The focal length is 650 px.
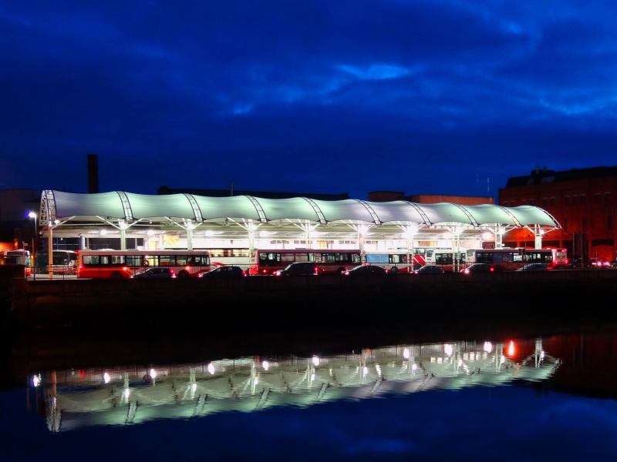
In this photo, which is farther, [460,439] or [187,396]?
[187,396]

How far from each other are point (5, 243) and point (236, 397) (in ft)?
211

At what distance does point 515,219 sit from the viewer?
71375mm

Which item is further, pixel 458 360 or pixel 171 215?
pixel 171 215

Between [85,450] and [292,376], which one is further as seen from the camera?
[292,376]

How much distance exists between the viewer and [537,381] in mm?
25969

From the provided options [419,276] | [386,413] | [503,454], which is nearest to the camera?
[503,454]

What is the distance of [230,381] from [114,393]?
14.9ft

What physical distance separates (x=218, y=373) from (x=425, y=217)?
138ft

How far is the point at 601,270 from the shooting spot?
50.9 m

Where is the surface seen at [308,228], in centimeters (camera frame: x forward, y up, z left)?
(6234, 26, 4)

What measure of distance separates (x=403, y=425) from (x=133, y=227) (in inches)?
1836

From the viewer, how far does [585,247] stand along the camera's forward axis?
245 feet

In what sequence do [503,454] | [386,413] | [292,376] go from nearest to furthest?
[503,454] → [386,413] → [292,376]

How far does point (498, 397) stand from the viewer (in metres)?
23.4

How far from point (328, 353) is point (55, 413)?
46.9ft

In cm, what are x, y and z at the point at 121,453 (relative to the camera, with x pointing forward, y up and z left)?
(1797, -613, 513)

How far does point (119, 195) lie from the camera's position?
56438 millimetres

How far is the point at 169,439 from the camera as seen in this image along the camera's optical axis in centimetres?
1909

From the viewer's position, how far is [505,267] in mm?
62625

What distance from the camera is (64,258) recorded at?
67.2 meters

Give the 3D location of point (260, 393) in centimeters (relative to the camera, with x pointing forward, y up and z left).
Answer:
(2448, -607, 180)

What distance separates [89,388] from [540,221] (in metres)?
59.2
